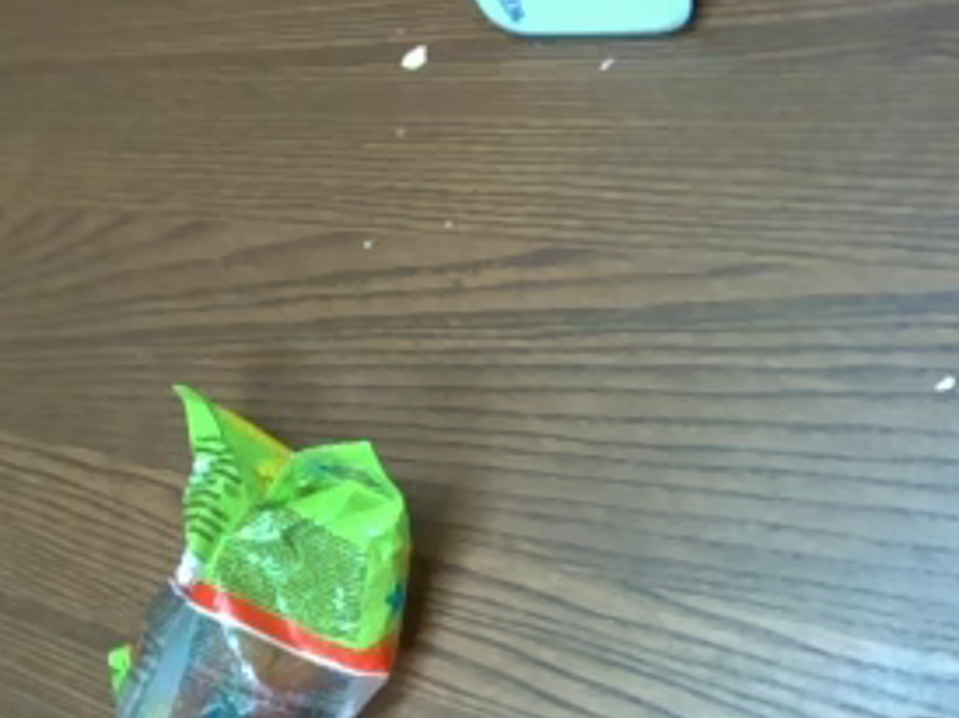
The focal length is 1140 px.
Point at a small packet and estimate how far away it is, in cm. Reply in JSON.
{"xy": [257, 663], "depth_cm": 40.3}
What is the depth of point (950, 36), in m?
0.392
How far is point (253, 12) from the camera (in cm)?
57.1
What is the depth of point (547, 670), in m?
0.395
